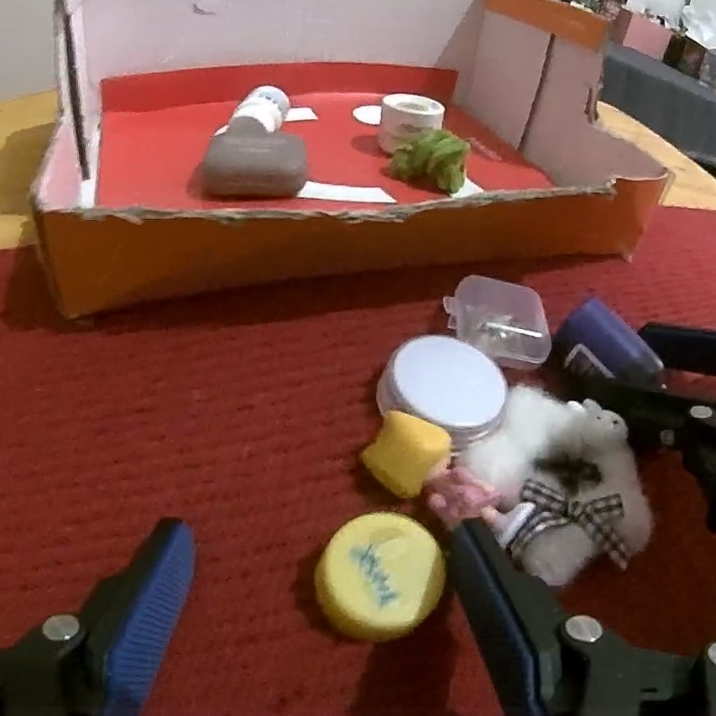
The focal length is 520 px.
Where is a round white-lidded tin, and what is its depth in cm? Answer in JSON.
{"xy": [447, 385], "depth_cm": 15.1}
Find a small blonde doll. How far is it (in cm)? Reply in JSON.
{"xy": [426, 465], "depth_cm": 12.9}
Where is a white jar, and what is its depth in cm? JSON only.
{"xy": [411, 121], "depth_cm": 25.0}
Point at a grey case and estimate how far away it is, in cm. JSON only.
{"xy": [254, 167], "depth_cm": 20.8}
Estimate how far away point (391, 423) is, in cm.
13.5
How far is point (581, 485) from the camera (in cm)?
13.2
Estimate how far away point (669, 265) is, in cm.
24.4
